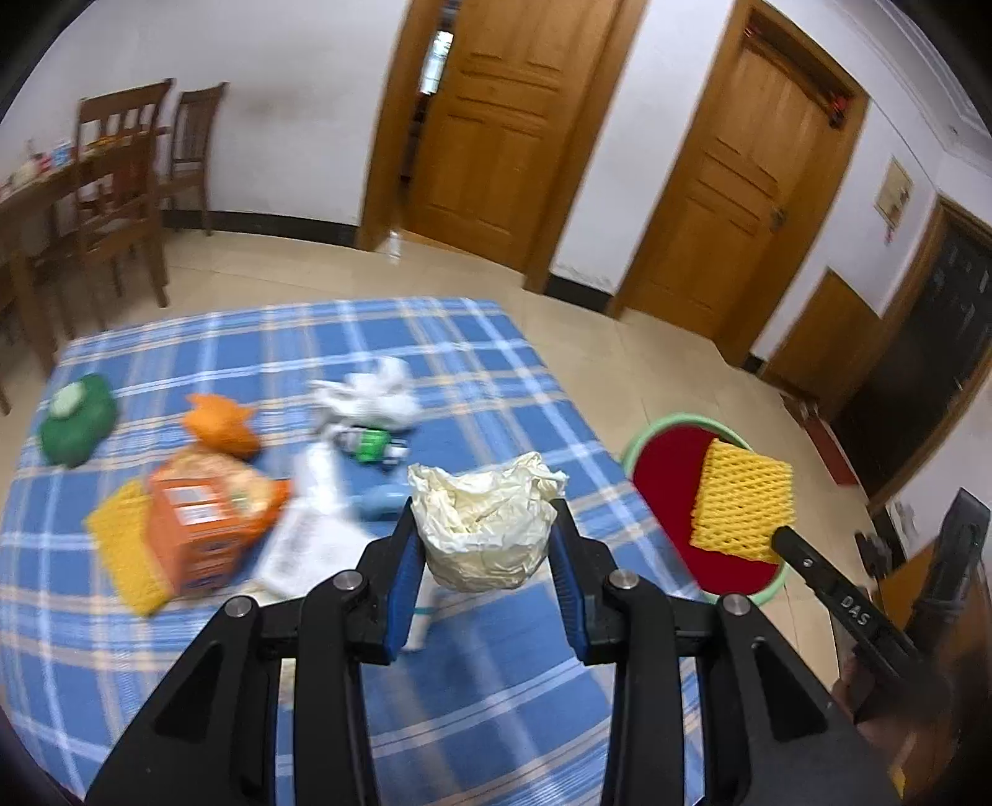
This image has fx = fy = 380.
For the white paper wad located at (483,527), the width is 0.04 m.
